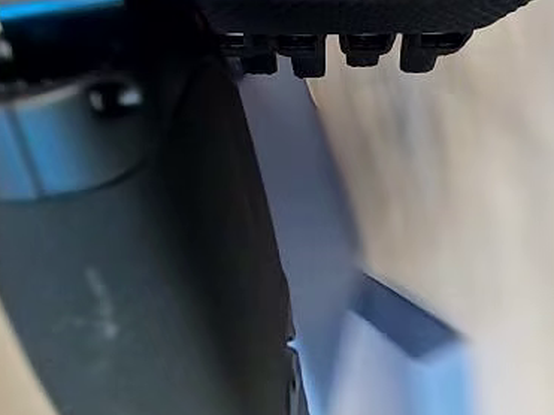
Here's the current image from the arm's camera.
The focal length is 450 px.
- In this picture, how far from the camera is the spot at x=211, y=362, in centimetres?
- ~7.0 centimetres.
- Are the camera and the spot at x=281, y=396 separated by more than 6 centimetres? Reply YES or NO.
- YES.
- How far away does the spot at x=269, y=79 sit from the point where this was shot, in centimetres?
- ~14.5 centimetres.
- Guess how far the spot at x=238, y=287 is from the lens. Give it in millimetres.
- ~73 millimetres.
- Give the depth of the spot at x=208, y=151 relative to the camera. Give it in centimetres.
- ~6.3 centimetres.
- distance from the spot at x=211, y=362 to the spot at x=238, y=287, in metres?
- ~0.011 metres.
